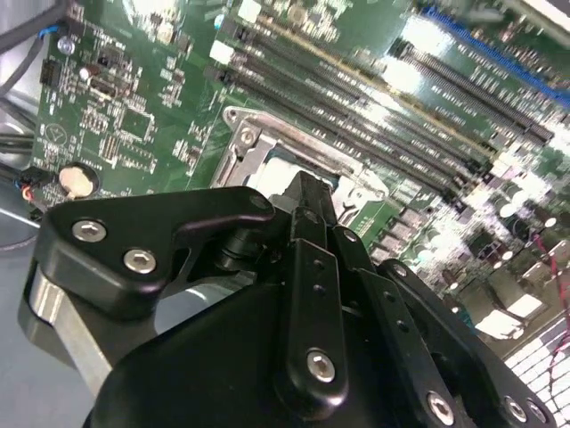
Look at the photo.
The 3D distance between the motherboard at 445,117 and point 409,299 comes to 11.6 centimetres.
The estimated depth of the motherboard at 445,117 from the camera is 18.3 centimetres.
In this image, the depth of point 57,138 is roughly 20.2 centimetres.
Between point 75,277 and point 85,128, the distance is 16.2 centimetres.
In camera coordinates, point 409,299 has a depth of 10.8 centimetres.
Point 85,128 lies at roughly 19.8 centimetres from the camera.
